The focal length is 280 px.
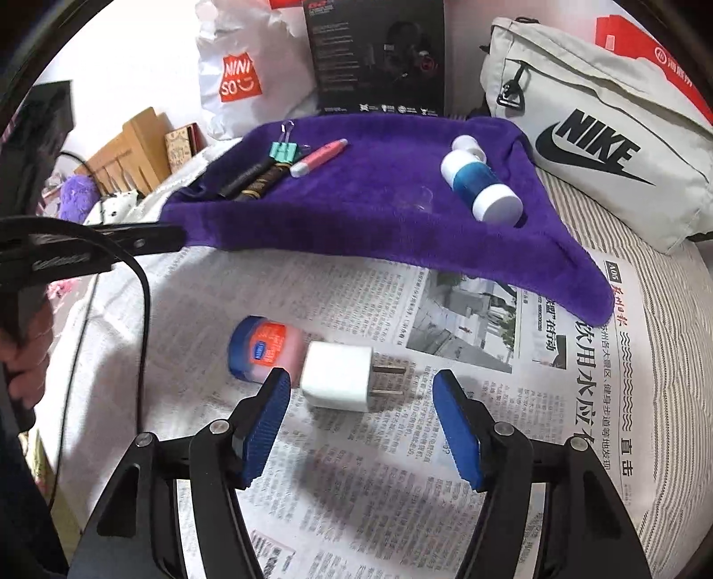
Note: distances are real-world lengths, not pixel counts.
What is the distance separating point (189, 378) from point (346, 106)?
0.447 metres

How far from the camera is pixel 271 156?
0.938ft

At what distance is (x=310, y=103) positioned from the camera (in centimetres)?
38.1

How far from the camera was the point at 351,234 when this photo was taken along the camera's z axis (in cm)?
16.9

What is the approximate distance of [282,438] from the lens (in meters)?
0.117

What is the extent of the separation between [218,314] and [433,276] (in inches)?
5.77

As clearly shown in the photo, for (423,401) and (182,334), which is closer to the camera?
(423,401)

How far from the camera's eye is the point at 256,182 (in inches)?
9.65

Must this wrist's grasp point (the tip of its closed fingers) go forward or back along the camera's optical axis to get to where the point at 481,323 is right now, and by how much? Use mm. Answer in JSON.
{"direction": "forward", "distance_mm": 19}

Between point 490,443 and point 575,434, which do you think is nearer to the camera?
point 490,443

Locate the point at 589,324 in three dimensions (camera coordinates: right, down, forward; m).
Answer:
(0.146, 0.014, 0.132)

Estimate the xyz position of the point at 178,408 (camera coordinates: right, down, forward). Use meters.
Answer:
(-0.109, 0.062, 0.126)

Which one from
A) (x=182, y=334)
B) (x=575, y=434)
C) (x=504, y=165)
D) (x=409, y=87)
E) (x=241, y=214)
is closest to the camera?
(x=575, y=434)

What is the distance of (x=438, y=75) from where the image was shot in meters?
0.280

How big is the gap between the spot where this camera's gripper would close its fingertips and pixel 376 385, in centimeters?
0.8

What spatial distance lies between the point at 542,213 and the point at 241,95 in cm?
44.7

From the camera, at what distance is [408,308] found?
0.160 meters

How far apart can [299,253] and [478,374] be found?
14.5cm

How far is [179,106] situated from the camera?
539mm

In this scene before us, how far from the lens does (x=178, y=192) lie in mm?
219

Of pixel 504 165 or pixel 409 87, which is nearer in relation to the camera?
pixel 504 165

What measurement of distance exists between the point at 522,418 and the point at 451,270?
100 millimetres

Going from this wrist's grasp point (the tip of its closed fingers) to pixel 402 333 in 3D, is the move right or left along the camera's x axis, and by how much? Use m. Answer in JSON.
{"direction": "right", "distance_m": 0.021}

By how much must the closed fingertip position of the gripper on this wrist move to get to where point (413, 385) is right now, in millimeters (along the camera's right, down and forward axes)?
(24, 5, 2)

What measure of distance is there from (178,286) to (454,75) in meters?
0.505

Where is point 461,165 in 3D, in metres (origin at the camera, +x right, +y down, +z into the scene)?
(0.077, -0.107, 0.184)

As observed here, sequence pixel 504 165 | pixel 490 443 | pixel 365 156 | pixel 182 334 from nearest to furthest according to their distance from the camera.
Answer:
pixel 490 443
pixel 182 334
pixel 504 165
pixel 365 156
